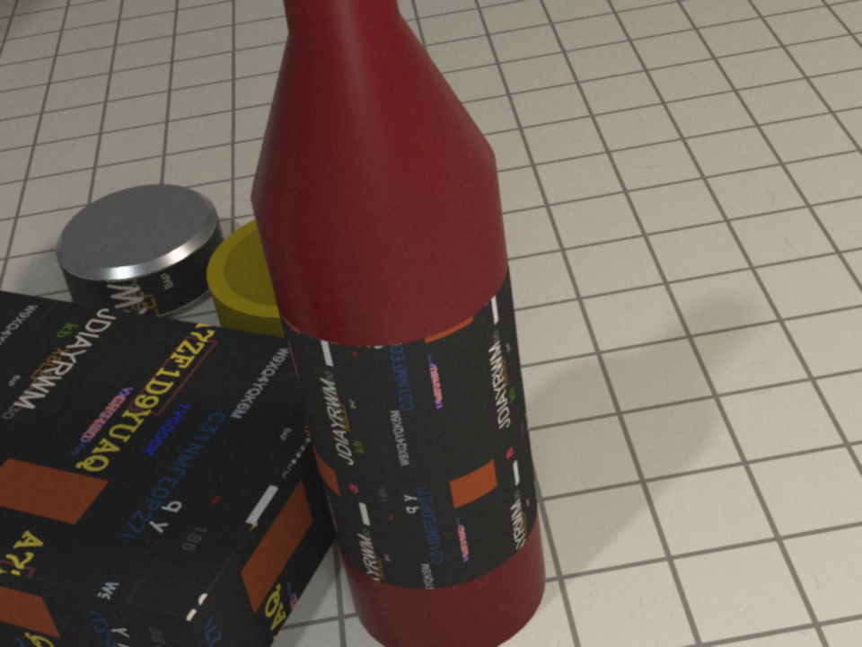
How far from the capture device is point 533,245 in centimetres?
69.5

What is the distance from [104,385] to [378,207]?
0.224 metres

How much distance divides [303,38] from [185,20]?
0.639m

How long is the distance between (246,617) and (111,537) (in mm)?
57

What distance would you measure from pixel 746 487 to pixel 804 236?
0.178 m

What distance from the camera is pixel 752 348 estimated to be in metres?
0.609

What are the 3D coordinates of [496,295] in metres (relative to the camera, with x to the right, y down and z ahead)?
(0.020, -0.009, 0.417)

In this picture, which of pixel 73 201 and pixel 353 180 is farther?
pixel 73 201

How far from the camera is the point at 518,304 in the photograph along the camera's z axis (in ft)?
2.158

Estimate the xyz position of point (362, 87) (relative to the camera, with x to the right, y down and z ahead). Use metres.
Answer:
(-0.019, -0.065, 0.370)

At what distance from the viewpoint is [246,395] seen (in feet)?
1.774

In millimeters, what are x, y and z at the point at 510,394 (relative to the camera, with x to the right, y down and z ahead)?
(26, 23, 443)

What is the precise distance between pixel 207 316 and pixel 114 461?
174mm

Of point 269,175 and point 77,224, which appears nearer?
point 269,175

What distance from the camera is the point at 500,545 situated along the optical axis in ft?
1.540

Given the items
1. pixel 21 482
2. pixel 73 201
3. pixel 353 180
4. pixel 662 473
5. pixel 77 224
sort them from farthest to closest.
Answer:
1. pixel 73 201
2. pixel 77 224
3. pixel 662 473
4. pixel 21 482
5. pixel 353 180

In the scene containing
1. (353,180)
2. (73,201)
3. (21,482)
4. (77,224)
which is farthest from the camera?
(73,201)

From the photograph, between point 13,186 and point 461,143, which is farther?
point 13,186

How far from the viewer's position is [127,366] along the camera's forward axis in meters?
0.567

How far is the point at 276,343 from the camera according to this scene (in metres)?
0.565

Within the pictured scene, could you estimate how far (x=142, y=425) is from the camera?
1.754ft

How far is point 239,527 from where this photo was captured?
19.01 inches

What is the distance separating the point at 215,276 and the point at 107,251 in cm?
8.5
